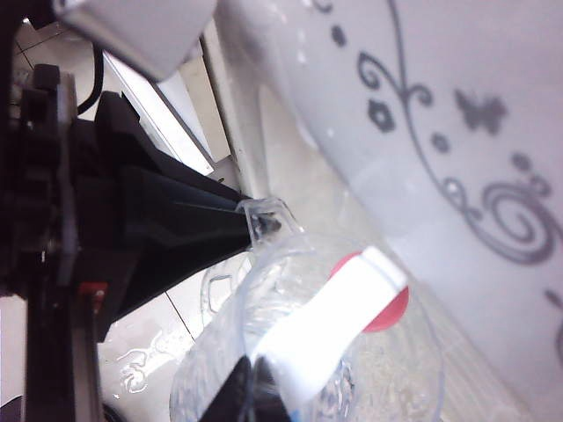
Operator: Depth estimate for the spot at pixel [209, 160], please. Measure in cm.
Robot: 40.1 cm
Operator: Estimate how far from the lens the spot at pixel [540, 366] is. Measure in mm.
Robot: 68 mm
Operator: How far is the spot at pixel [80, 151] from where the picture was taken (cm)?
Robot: 12.9 cm
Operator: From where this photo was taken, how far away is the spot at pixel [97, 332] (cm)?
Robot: 12.3 cm
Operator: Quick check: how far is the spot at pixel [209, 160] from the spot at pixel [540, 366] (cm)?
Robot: 36.2 cm
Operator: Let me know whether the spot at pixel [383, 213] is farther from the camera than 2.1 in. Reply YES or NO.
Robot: YES
